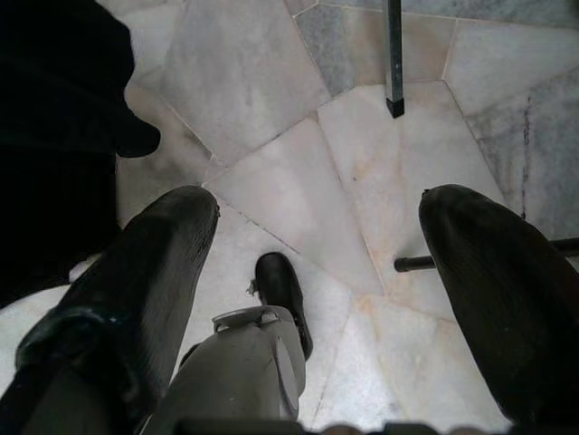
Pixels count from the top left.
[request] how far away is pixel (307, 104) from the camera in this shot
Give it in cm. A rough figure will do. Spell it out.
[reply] Sixty-one centimetres.
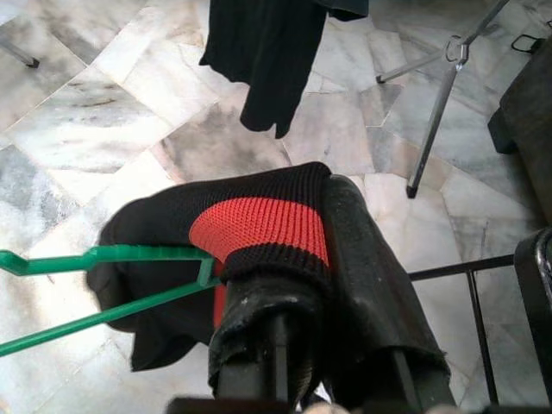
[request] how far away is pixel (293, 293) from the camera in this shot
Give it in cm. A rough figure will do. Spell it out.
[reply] Six centimetres.
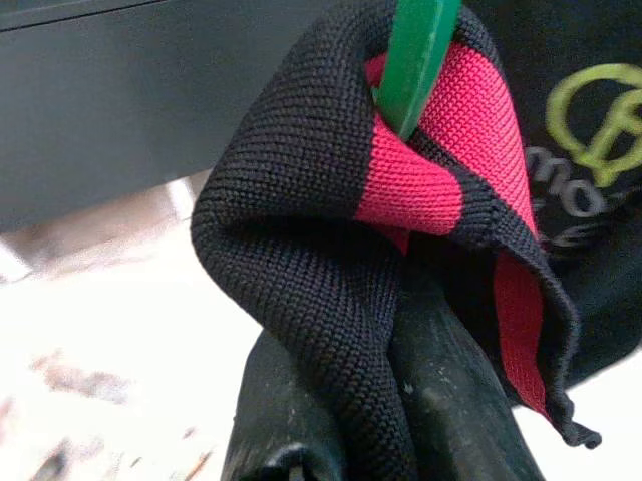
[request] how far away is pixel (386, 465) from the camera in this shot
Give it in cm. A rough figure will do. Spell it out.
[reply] Five centimetres.
